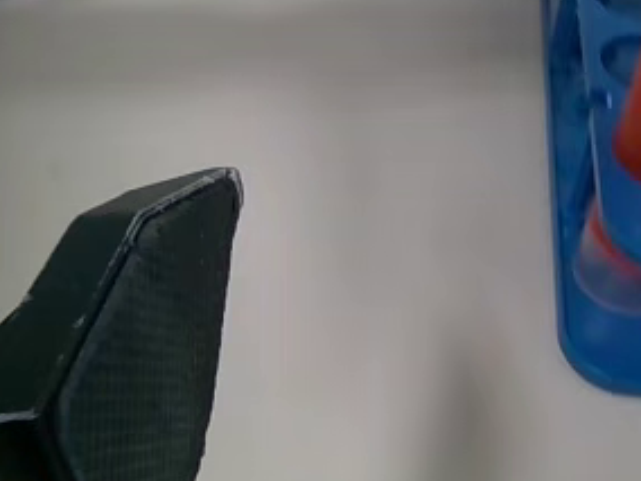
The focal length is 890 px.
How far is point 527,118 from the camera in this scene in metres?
0.261

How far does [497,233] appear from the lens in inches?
8.96

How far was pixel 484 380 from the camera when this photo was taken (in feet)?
0.647

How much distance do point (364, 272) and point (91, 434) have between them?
15.1cm

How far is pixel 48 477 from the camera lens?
0.066 meters

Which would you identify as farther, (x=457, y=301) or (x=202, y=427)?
(x=457, y=301)

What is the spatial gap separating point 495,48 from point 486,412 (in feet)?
0.456

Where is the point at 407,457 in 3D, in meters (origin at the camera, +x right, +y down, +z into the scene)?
(0.018, 0.044, 0.184)

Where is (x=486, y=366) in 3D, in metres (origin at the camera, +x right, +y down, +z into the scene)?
(0.038, 0.029, 0.200)

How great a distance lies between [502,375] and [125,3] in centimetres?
17.4

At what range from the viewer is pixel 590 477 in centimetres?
18.1

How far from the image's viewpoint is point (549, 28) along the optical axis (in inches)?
11.44

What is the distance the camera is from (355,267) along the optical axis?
21.8 cm

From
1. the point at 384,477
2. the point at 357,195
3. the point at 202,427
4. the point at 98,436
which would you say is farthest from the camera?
the point at 357,195

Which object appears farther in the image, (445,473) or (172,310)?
(445,473)

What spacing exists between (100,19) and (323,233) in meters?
0.113

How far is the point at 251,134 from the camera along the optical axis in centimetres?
25.0

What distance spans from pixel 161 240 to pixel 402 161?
167 millimetres

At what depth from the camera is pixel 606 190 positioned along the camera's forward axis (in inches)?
6.90

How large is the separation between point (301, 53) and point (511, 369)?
12.7 centimetres

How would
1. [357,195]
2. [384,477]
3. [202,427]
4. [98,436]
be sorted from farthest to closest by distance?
[357,195], [384,477], [202,427], [98,436]

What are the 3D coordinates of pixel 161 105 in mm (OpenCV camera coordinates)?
(-44, -38, 256)
